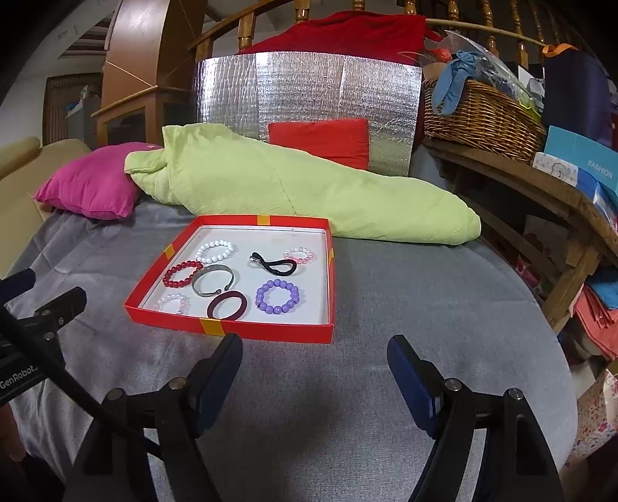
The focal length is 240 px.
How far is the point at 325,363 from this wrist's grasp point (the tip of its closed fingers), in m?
0.112

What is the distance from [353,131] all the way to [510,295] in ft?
2.676

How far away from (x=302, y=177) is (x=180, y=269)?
0.924ft

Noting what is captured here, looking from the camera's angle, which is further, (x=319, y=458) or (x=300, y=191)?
(x=300, y=191)

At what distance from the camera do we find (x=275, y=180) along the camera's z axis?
43.4 cm

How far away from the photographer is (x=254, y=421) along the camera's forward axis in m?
0.171

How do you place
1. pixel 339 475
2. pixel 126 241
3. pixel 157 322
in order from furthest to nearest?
pixel 126 241
pixel 157 322
pixel 339 475

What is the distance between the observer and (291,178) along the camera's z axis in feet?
1.434

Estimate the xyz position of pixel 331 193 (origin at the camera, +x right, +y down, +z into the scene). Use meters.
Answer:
(0.036, -0.154, 0.444)

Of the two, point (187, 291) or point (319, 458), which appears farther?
point (187, 291)

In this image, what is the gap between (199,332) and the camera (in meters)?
0.243

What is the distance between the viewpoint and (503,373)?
0.205 m

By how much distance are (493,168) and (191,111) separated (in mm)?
1215

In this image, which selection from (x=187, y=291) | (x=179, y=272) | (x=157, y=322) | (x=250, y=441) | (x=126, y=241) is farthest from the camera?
(x=126, y=241)

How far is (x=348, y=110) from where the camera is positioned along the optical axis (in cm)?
81.7

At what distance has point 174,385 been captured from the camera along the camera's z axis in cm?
6.7

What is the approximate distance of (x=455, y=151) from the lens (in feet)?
1.986

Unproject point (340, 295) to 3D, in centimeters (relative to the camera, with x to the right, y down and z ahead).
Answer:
(3.6, 3.1, 31.5)

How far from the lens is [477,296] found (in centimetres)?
33.0

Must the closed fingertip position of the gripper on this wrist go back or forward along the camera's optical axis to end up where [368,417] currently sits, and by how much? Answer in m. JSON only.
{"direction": "forward", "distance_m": 0.050}

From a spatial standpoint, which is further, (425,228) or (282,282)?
(425,228)

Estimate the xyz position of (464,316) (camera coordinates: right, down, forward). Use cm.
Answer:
(22.0, 6.4, 29.0)

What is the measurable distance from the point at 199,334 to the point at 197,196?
31.6cm

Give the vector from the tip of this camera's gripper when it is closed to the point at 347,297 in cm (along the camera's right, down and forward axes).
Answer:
(4.4, -0.3, 18.3)

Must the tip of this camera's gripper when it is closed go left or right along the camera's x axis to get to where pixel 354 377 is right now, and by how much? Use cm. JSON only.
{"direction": "right", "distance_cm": 3.9}

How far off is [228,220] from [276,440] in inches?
15.81

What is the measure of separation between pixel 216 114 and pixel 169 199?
659mm
